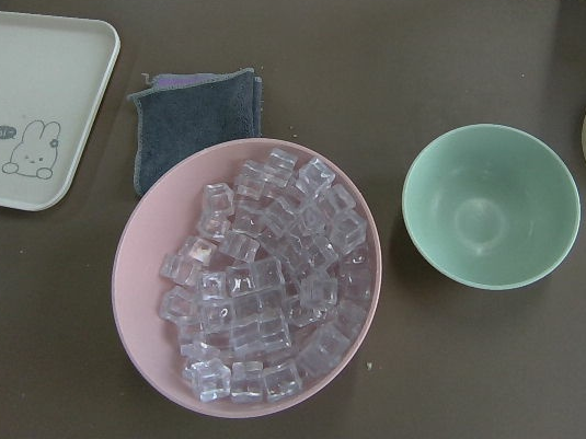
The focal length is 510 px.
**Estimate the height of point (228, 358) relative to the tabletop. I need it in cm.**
5.7 centimetres

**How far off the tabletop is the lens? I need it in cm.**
45.0 centimetres

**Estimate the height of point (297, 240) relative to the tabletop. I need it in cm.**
5.8 centimetres

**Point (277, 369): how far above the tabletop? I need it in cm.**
7.5 centimetres

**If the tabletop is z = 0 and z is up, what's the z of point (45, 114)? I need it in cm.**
0.0 centimetres

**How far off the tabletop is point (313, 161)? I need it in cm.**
9.9 centimetres

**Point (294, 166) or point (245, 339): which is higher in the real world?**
Point (294, 166)

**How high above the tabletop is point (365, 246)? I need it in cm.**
8.8 centimetres

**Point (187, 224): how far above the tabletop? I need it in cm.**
4.5 centimetres

